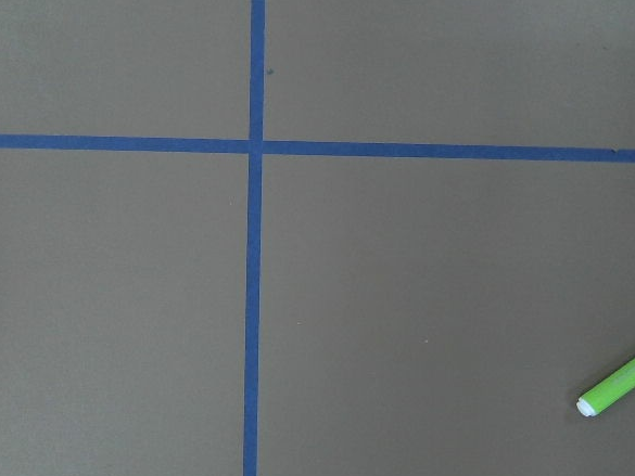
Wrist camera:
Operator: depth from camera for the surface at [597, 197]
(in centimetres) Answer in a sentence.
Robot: The distance between the lens and the surface at [597, 197] is 38.0 centimetres.
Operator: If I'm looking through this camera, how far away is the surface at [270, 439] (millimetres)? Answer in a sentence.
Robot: The surface at [270, 439] lies at roughly 371 millimetres from the camera.
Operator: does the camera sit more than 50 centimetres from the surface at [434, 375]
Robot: Nope.
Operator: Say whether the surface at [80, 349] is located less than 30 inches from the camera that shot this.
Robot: Yep.
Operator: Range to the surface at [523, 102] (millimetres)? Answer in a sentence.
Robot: The z-distance from the camera to the surface at [523, 102] is 377 millimetres.
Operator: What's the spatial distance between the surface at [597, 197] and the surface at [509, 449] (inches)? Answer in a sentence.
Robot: In the real scene, the surface at [597, 197] and the surface at [509, 449] are separated by 7.9 inches, point to point.
